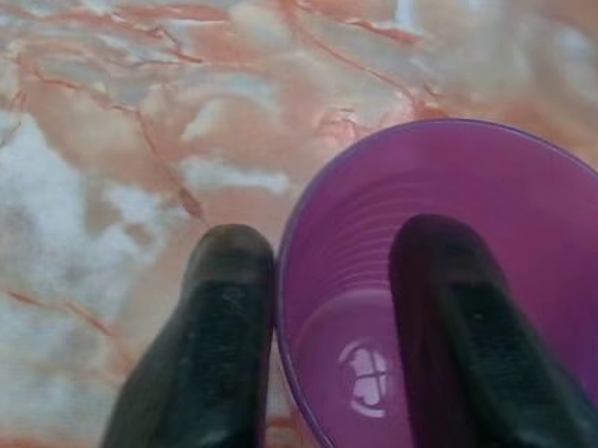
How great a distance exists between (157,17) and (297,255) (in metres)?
0.162

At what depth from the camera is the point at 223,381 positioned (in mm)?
62

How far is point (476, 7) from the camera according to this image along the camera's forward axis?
10.00 inches

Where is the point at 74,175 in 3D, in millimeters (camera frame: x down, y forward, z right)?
(-17, 196, -79)

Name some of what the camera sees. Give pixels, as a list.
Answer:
- cup [572,254]

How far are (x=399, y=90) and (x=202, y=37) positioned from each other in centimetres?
8.4

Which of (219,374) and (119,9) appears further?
(119,9)

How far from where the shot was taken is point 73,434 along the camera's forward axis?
159 millimetres

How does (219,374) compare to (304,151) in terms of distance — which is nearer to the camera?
(219,374)

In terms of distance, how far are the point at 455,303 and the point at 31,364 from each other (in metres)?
0.140

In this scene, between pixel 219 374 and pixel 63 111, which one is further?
pixel 63 111

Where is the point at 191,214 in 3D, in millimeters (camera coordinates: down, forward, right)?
(-3, 194, -37)

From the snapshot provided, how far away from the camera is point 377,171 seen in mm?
119

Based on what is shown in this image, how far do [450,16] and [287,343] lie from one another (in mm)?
206

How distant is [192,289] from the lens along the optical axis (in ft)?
0.265

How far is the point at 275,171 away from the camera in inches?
8.06

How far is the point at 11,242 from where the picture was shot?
0.600 feet

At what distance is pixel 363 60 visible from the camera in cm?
23.3
